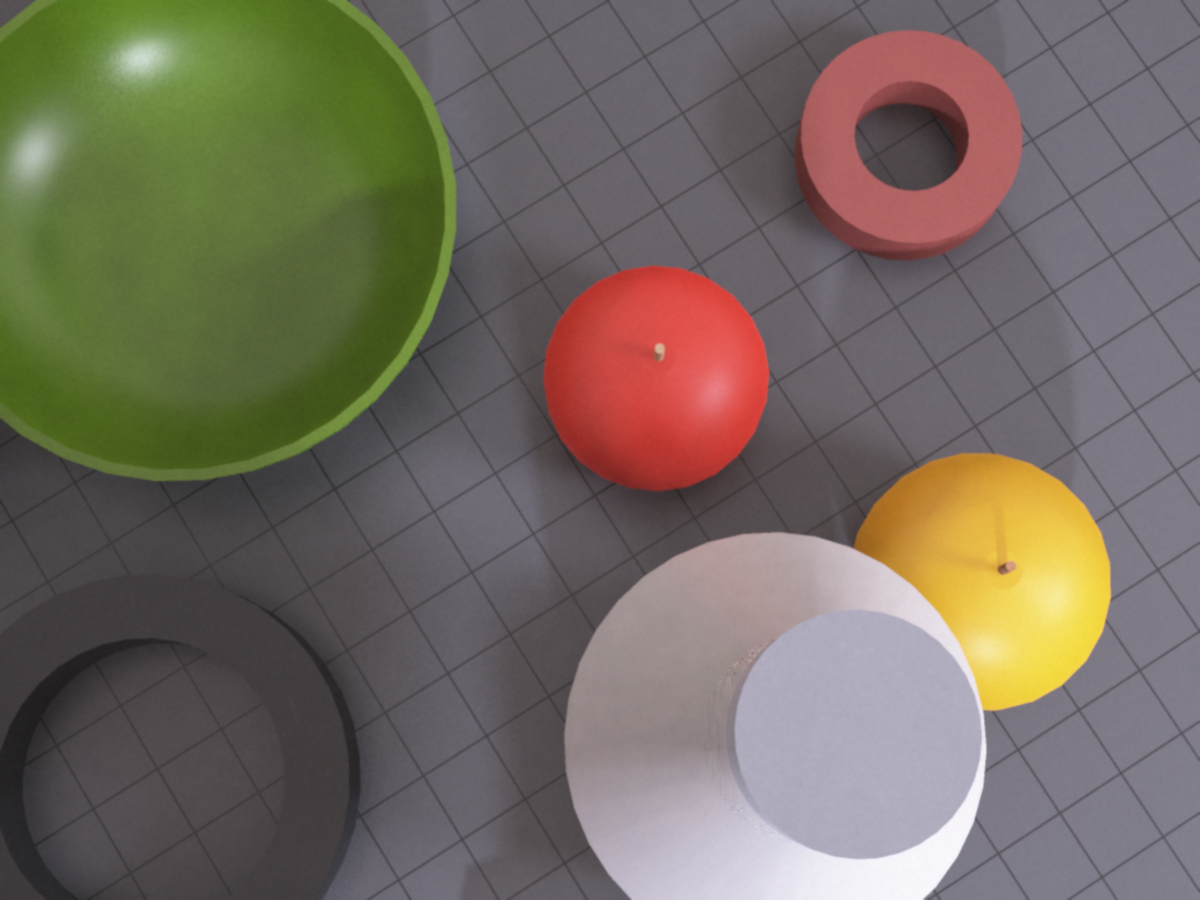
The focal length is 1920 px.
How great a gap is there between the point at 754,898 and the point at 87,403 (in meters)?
0.28

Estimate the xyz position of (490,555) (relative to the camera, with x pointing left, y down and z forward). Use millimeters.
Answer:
(31, 30, 539)

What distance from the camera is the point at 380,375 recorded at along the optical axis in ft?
1.69

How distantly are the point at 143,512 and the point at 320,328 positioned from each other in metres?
0.07

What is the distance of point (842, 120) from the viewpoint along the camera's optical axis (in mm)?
539

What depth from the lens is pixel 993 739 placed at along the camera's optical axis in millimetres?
531

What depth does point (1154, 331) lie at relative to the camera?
1.800 feet

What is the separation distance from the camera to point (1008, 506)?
0.48 metres

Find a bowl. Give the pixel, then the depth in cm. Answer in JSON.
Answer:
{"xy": [210, 228], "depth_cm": 55.0}

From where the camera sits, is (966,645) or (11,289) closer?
(966,645)

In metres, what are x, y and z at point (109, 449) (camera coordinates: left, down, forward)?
(0.132, 0.000, 0.516)

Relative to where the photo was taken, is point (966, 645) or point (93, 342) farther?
point (93, 342)

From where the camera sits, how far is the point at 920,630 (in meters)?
0.23

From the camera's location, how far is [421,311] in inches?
20.37

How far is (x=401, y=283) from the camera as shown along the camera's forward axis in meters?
0.54

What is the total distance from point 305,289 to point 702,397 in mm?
127

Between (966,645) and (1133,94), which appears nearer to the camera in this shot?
(966,645)

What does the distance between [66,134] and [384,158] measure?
0.09 m
